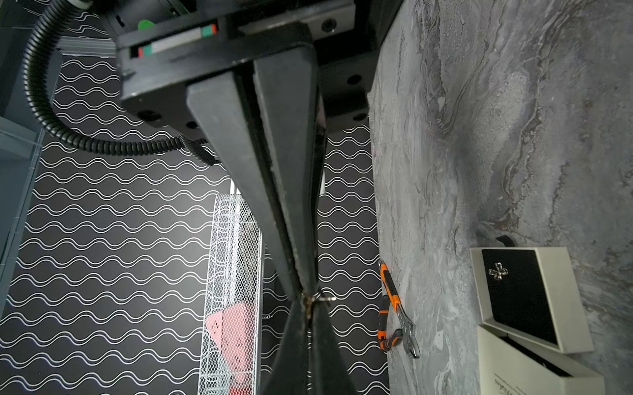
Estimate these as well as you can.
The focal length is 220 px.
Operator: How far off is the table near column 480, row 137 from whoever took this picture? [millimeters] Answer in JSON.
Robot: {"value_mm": 280}
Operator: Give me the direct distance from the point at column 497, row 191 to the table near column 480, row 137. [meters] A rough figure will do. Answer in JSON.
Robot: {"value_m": 0.07}
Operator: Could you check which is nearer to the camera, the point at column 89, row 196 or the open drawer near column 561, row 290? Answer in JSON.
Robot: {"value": "open drawer near column 561, row 290"}
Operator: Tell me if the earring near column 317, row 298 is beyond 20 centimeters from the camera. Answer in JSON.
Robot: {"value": false}
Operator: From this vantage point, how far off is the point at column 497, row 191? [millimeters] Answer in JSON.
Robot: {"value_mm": 257}
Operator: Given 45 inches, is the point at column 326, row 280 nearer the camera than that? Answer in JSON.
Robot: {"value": true}
